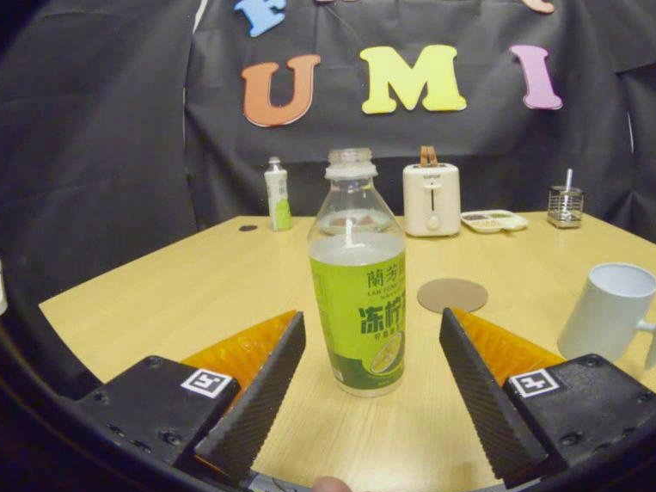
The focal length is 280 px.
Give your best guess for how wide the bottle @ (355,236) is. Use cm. roughly 5.2cm
